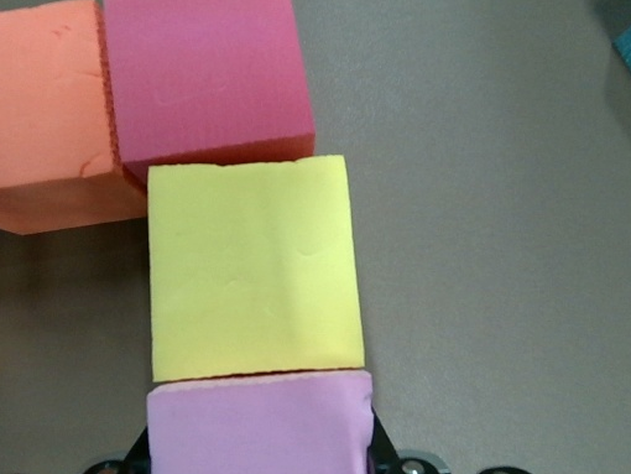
Q1. What's the camera's distance to the spot at x=307, y=374?
a) 33 millimetres
b) 65 millimetres
c) 259 millimetres
d) 130 millimetres
A1. d) 130 millimetres

Q2. Could you check which is nearer to the camera, the pink block near x=256, y=457 or the spot at x=537, y=189?
a) the pink block near x=256, y=457
b) the spot at x=537, y=189
A2. a) the pink block near x=256, y=457

Q3. What's the straight distance from the pink block near x=256, y=457 over to the spot at x=433, y=370?
a) 94 millimetres
b) 53 millimetres
A3. a) 94 millimetres

Q4. I need to know: is the spot at x=433, y=370 nearer the camera than the yellow block near x=254, y=266 is?
a) No
b) Yes
A4. a) No

Q5. Which object has the greater depth, the spot at x=520, y=265 or the spot at x=166, y=69?
a) the spot at x=166, y=69
b) the spot at x=520, y=265
A5. b) the spot at x=520, y=265

